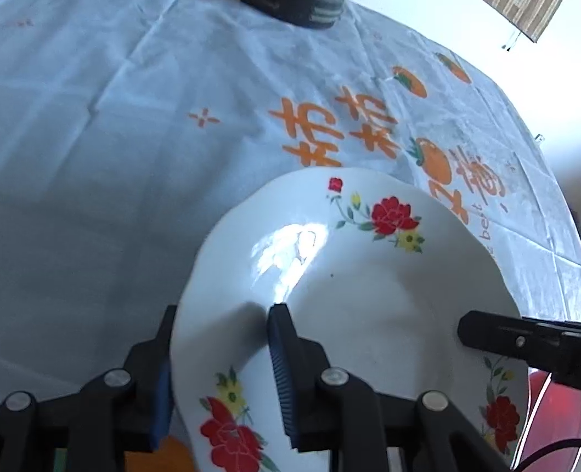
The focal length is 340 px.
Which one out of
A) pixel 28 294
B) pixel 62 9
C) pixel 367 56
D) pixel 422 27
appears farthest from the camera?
pixel 422 27

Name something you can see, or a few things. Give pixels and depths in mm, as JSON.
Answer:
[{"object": "tablecloth", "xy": [46, 129], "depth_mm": 167}, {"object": "floral plate", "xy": [354, 294], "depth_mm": 160}]

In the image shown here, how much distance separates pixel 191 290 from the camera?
0.330 feet

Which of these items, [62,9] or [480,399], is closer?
[480,399]

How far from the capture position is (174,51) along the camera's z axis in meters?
0.247

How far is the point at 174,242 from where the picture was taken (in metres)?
0.165

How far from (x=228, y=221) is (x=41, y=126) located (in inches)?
6.33

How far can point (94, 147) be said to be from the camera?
0.571 feet

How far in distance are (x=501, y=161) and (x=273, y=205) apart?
1.279 ft

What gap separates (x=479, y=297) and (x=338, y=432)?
0.135m

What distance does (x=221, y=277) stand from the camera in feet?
0.369

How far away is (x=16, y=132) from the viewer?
0.157 m

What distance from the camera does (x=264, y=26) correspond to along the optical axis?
1.060ft

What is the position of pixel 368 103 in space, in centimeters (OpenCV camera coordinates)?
(8.0, -12.6, 30.4)

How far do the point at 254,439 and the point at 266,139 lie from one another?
186 mm

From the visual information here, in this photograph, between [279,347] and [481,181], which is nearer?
[279,347]

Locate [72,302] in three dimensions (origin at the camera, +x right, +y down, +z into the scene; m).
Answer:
(-0.100, 0.032, 0.130)

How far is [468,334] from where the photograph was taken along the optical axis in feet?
0.497
